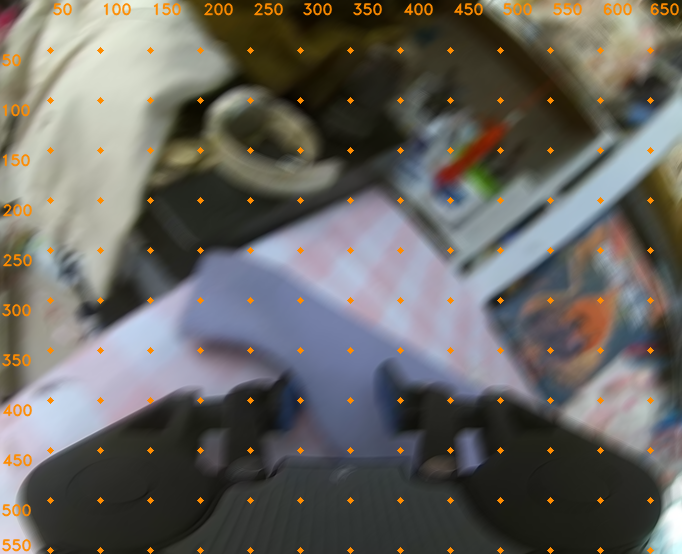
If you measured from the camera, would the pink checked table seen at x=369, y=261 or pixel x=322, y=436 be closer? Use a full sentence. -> The pink checked table seen at x=369, y=261 and pixel x=322, y=436 differ in depth, and the closer of them is pixel x=322, y=436.
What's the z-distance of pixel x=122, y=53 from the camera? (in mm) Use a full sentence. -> Measured from the camera, pixel x=122, y=53 is 136 millimeters away.
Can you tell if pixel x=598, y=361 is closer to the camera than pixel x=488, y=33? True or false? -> true
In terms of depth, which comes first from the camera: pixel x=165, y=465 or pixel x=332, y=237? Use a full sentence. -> Checking pixel x=165, y=465 against pixel x=332, y=237, the one with less depth is pixel x=165, y=465.
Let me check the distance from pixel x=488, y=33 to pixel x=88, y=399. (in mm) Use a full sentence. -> The segment joining pixel x=488, y=33 and pixel x=88, y=399 has a length of 667 millimeters.
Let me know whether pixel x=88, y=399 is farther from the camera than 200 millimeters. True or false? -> false
